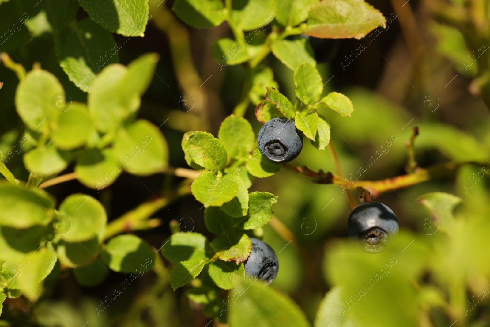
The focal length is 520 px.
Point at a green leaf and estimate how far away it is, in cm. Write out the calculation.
Location: (119, 91)
Opposite edges: (95, 121), (152, 53)
Span in the image = √((152 − 95)² + (121 − 53)²) = 89 px
Actual span ≈ 1.4 cm
Distance = focal length × actual span ÷ span in the image = 520 × 1.4 ÷ 89 = 8.2 cm
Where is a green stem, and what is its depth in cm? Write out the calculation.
Location: (382, 183)
Opposite edges: (285, 167), (473, 162)
Span in the image = √((473 − 285)² + (167 − 162)²) = 188 px
Actual span ≈ 3.2 cm
Distance = focal length × actual span ÷ span in the image = 520 × 3.2 ÷ 188 = 8.9 cm
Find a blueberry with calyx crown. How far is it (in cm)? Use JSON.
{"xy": [372, 225], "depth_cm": 7.7}
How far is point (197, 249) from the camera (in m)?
0.078
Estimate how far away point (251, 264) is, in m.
0.077
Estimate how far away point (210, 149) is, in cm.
7.4
